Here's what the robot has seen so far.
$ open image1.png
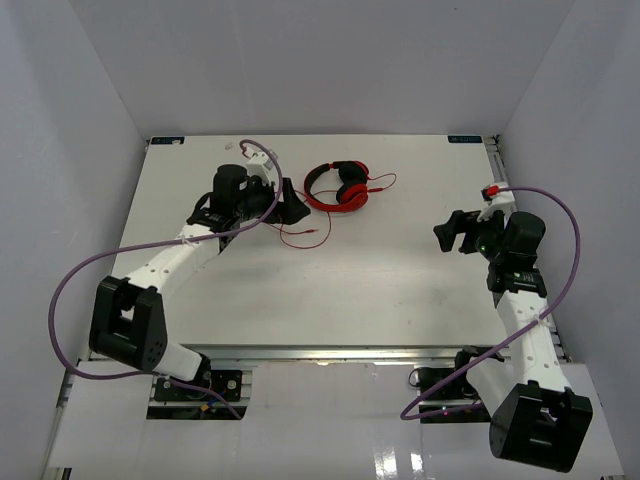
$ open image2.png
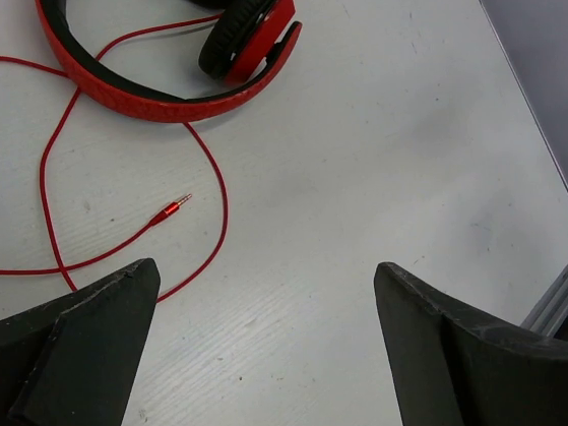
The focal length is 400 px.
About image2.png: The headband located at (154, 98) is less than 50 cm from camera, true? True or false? True
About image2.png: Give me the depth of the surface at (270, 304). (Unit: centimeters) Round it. 34
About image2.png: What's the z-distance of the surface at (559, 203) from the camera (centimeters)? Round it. 60
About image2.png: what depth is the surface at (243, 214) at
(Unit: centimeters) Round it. 34
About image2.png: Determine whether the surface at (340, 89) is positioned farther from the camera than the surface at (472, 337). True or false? True
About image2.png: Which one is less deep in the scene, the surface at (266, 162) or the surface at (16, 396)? surface at (16, 396)
